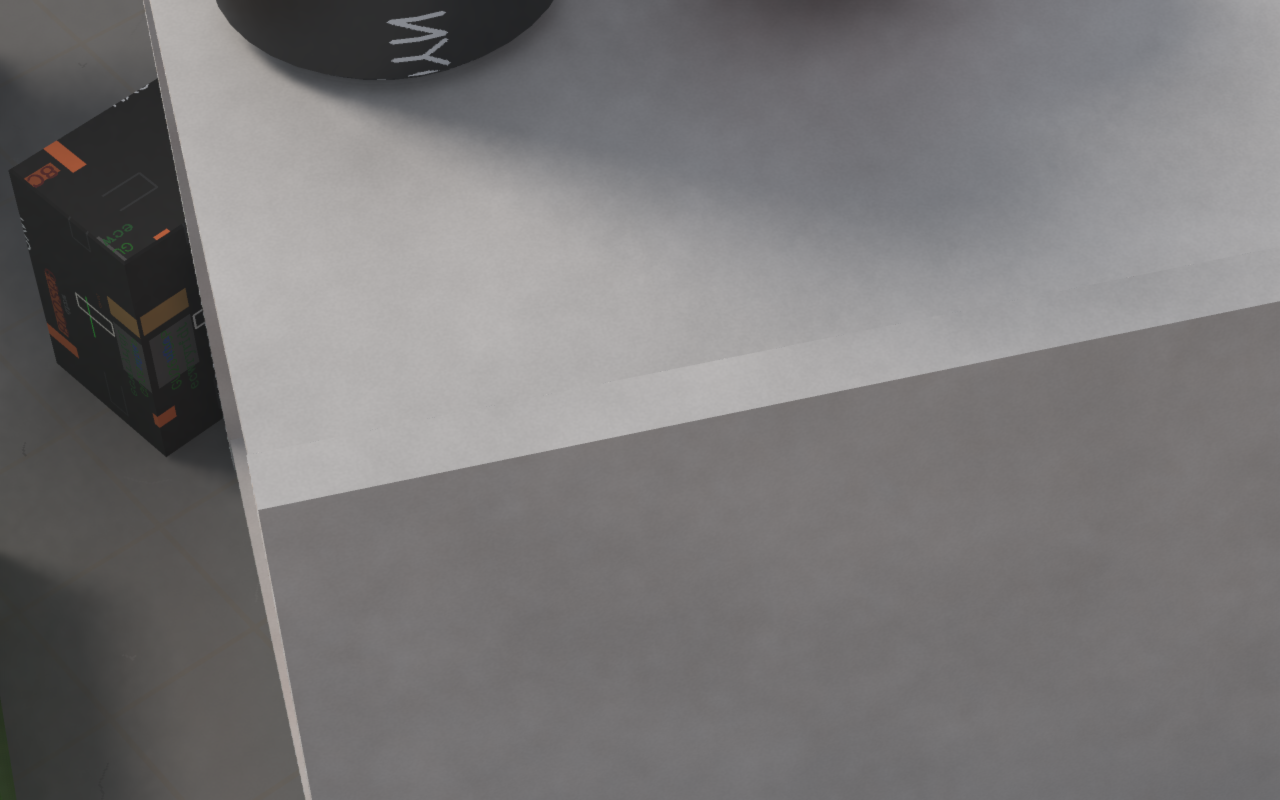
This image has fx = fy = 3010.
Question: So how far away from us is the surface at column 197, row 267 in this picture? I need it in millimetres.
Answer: 933 mm

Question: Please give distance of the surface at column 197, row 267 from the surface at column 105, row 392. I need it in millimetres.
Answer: 104 mm

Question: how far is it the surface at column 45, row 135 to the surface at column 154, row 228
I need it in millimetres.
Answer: 185 mm

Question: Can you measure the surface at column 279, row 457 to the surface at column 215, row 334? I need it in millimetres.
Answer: 330 mm

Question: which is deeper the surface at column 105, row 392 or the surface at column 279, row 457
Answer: the surface at column 105, row 392

